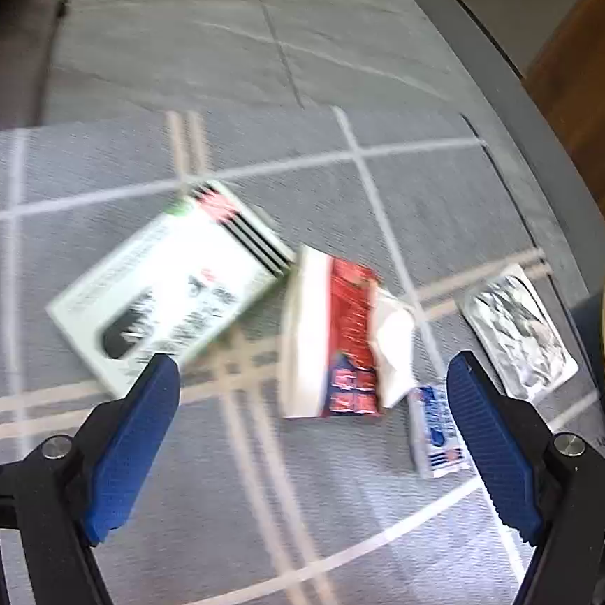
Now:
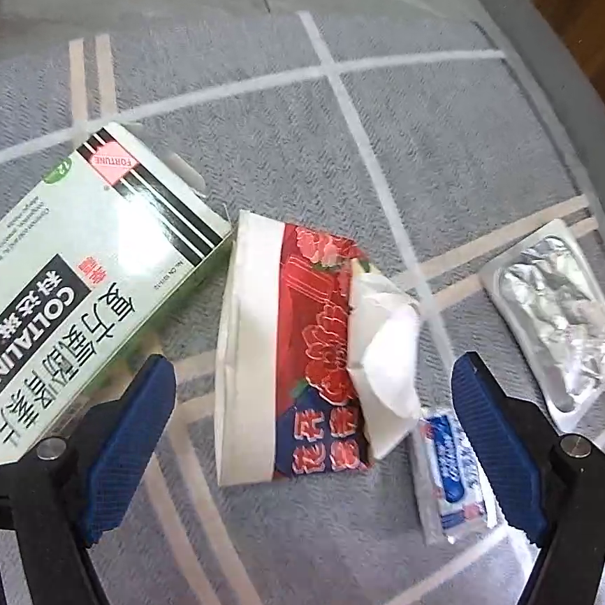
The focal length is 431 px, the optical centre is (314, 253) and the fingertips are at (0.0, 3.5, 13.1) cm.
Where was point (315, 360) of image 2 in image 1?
[348, 339]
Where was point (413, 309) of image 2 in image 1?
[411, 317]
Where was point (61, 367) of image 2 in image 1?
[184, 334]
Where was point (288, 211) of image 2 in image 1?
[328, 250]
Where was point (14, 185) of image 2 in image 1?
[132, 213]
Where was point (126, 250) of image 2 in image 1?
[227, 264]
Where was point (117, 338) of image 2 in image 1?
[223, 318]
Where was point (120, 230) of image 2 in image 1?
[223, 250]
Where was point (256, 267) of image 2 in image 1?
[312, 280]
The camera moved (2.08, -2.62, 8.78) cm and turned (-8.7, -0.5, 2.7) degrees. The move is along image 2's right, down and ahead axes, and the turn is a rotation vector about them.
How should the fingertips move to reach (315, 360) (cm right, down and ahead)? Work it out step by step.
Same point in image 1: (348, 339)
Lens distortion: small
Corrected for the turn = (348, 339) rotated by (8.7, 0.5, -2.7) degrees = (354, 271)
Disparity in y = 271 - 360 = -89 px
Pixels from centre = 271 - 253 = 18 px
Depth = (focal length × move down - pixels from centre × move ahead) / disparity = (431 × (-2.62) - 18 × 8.78) / (-89) = (-1129.22 - 158.04) / (-89) = -1287.26 / (-89) = 14.5 cm
Right of the camera = (x - centre x) × depth / focal length = (315 - 314) × 14.5 / 431 = 0.0 cm
Down from the camera = (y - centre y) × depth / focal length = (360 - 253) × 14.5 / 431 = 3.6 cm
From the fingertips = (right, down, depth) - fingertips = (0.0, 3.6, 14.5) - (0.0, 3.5, 13.1) = (0.0, 0.1, 1.4) cm
Between the fingers? maybe
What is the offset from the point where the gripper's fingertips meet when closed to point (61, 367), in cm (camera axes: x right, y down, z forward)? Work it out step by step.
Same point in image 1: (184, 334)
Lens distortion: too large to triangulate
Depth ≈ 12.2 cm
Right of the camera ≈ -8.4 cm
Down from the camera ≈ 3.8 cm
From the fingertips = (right, down, depth) - fingertips = (-8.4, 3.8, 12.2) - (0.0, 3.5, 13.1) = (-8.4, 0.3, -0.9) cm
Between the fingers? no
